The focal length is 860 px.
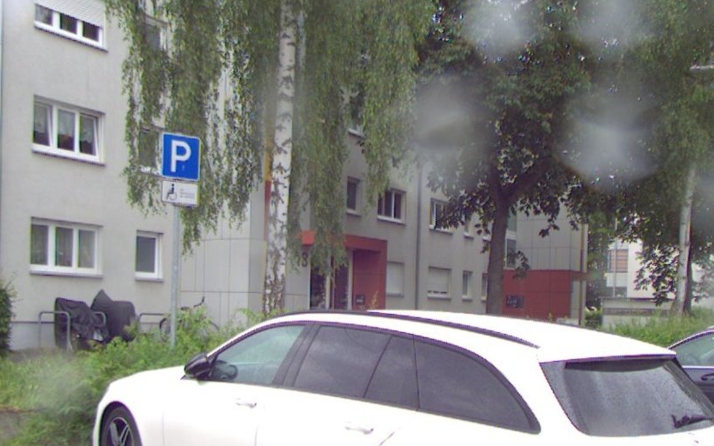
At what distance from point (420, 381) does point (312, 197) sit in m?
11.3

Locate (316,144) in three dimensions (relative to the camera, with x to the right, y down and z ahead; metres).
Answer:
(-0.62, -1.10, 13.05)

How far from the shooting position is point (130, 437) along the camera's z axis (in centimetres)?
618

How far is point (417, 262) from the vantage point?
3379 centimetres

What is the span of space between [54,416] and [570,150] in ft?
66.1

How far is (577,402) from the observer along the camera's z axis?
376 cm

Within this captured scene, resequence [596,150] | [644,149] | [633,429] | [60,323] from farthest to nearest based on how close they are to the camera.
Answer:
[596,150], [644,149], [60,323], [633,429]

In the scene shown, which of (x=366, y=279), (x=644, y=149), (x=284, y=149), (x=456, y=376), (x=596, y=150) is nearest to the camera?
(x=456, y=376)

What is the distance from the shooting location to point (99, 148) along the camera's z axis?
21148 millimetres

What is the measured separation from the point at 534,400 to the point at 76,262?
18.1 m

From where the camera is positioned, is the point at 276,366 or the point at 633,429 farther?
the point at 276,366

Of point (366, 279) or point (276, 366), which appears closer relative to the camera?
point (276, 366)

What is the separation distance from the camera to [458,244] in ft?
121

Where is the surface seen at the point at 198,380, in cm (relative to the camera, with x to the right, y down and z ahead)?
(-106, 101, 567)

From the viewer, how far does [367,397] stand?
14.7 feet

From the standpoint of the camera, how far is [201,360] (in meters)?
5.58

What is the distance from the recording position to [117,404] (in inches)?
258

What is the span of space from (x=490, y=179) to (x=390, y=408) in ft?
66.3

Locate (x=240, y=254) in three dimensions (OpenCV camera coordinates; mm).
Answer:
(-2980, 771, 21943)

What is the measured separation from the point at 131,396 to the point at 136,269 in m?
16.2

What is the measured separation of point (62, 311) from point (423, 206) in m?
18.6

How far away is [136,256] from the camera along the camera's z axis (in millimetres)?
21757

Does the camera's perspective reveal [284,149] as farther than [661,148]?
No
